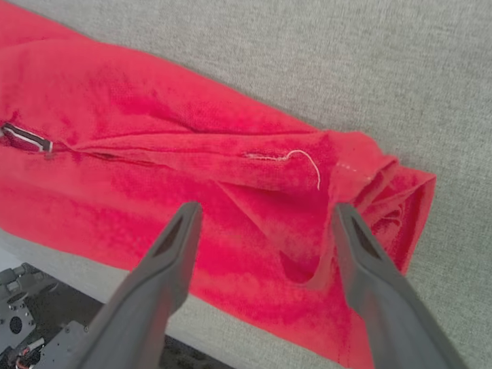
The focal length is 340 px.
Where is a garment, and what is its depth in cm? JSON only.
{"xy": [99, 104], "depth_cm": 20.7}
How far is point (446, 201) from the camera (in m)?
0.16
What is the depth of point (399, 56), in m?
0.17
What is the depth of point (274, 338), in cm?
18.2
